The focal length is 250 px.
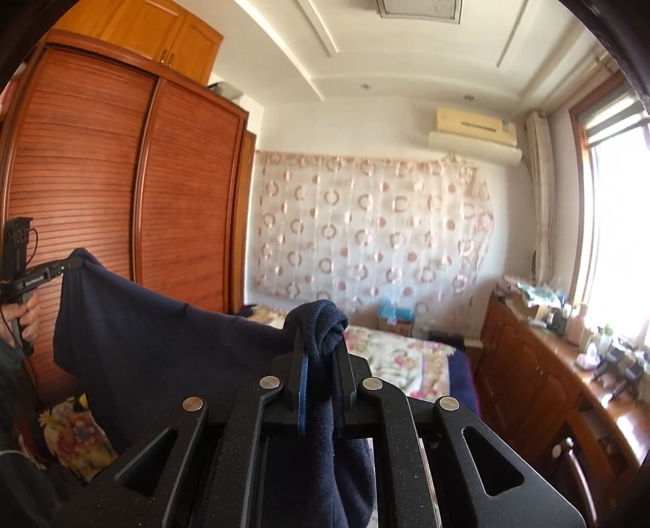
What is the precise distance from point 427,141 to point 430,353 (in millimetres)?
1769

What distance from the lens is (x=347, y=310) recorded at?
2337mm

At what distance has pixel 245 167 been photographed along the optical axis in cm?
234.9

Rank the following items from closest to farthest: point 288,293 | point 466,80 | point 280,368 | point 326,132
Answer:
point 280,368
point 466,80
point 326,132
point 288,293

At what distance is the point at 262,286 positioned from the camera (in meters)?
2.612

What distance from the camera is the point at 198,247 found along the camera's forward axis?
1.299m

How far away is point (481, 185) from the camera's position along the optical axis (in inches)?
69.64

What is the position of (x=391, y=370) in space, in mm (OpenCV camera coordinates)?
(376, 518, 1166)

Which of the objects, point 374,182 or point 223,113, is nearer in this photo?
point 223,113

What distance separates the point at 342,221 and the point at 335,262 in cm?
38.4

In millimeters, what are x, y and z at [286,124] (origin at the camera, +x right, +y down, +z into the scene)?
(-333, -1512, 2302)

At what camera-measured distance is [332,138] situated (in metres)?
2.166

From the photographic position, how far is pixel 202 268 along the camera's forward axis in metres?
1.364

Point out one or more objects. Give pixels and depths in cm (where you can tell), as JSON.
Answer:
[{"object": "wooden sideboard", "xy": [549, 366]}, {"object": "floral cover", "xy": [398, 358], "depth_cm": 129.7}, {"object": "slatted wooden wardrobe", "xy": [122, 183], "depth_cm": 78.4}, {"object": "garment", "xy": [142, 325]}]

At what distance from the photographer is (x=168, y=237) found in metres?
1.080

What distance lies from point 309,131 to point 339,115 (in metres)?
0.341

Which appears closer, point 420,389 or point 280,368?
point 280,368

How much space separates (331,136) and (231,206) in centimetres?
129.1
